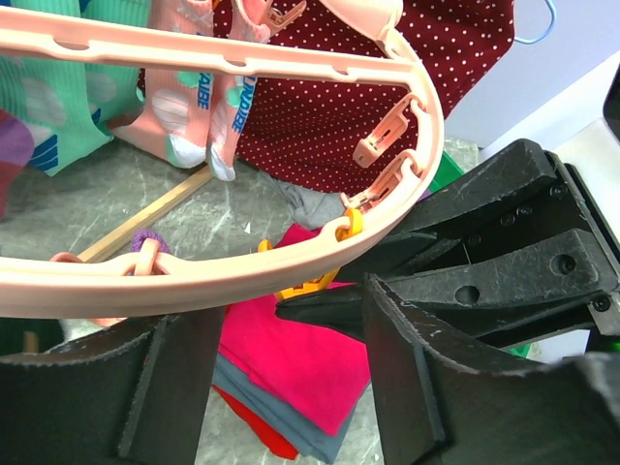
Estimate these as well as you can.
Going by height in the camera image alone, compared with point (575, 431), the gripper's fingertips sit higher.
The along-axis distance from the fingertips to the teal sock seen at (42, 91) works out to 27.2 centimeters.
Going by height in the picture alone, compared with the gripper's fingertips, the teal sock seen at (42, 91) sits higher.
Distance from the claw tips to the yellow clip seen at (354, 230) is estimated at 3.5 centimeters.
